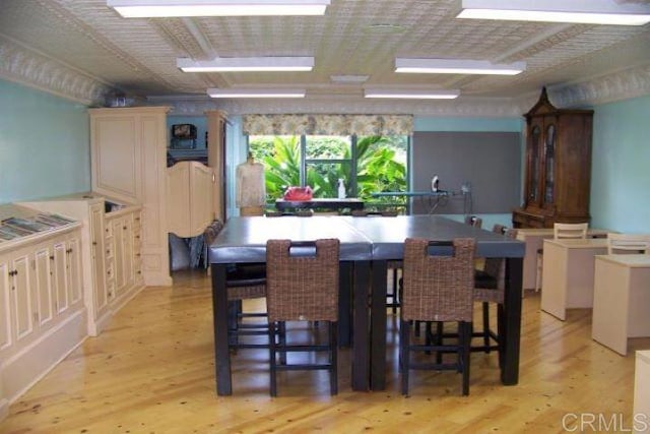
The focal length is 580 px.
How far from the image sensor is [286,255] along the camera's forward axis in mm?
3701

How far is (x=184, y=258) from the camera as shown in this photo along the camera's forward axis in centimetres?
872

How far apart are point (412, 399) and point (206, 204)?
15.3 feet

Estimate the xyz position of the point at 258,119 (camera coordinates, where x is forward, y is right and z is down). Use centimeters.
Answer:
(925, -106, -155)

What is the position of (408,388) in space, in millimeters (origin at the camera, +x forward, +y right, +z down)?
(3984, 572, 1173)

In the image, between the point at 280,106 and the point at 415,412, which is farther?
the point at 280,106

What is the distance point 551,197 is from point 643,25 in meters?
3.28

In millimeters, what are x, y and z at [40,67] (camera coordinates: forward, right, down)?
(5398, -2637, -1382)

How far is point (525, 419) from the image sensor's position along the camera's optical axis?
353 centimetres

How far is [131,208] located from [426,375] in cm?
420

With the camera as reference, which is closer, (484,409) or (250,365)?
(484,409)

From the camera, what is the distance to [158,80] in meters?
7.11

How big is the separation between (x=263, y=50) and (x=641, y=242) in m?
4.04

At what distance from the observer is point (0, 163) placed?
4711mm

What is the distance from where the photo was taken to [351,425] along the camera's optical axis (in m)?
3.46

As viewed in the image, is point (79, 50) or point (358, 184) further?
point (358, 184)

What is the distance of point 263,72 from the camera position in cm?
673

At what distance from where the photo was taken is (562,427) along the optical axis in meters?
3.41

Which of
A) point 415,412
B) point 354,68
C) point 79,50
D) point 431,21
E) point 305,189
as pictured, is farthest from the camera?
point 305,189

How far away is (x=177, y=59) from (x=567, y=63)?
3946mm

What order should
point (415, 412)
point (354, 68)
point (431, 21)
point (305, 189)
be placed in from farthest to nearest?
point (305, 189)
point (354, 68)
point (431, 21)
point (415, 412)

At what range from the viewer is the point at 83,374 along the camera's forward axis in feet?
14.1

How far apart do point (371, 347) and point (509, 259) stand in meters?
1.11
